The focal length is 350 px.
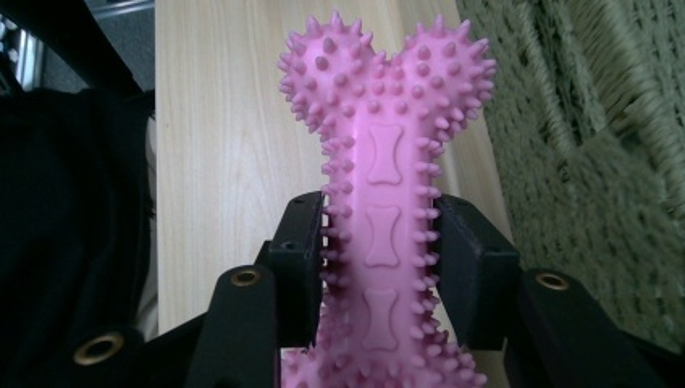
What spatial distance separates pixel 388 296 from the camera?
0.073m

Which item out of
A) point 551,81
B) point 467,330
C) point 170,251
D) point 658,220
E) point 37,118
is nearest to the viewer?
point 467,330

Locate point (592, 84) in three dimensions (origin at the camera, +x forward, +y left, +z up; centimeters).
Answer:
(12.7, -9.1, 4.0)

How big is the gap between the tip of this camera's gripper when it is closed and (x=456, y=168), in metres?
0.134

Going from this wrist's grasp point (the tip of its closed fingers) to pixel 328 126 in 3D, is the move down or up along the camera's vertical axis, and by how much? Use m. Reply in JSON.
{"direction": "up", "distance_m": 0.021}

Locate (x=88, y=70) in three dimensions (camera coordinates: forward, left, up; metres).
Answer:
(0.478, 0.348, 0.169)

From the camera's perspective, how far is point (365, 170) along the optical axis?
0.073 m

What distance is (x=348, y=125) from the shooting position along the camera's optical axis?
0.074 metres

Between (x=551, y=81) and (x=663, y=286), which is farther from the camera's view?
(x=551, y=81)

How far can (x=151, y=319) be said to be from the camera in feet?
1.049

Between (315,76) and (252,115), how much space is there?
0.195 m

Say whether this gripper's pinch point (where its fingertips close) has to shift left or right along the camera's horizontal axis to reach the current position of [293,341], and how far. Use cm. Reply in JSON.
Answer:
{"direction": "left", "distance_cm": 1.9}

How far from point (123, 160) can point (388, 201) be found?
1.132 feet

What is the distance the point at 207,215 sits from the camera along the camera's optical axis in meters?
0.242

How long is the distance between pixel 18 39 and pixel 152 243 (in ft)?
4.697

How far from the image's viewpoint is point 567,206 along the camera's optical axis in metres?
0.152

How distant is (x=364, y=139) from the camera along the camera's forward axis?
0.073 metres

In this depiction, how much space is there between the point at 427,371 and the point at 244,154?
208 mm

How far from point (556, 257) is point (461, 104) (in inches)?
5.03

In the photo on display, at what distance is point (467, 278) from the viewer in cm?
6.8

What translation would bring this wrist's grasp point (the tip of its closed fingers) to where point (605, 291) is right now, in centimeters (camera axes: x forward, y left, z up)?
(2.1, -9.2, -3.1)

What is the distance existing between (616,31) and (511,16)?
8.1 cm

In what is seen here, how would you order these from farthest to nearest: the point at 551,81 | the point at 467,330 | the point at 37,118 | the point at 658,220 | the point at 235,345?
the point at 37,118 > the point at 551,81 > the point at 658,220 > the point at 467,330 > the point at 235,345

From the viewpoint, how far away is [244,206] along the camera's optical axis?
9.45 inches

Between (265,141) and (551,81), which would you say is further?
(265,141)

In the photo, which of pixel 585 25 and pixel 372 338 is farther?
pixel 585 25

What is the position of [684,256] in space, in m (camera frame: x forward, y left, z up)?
(0.099, -0.097, -0.018)
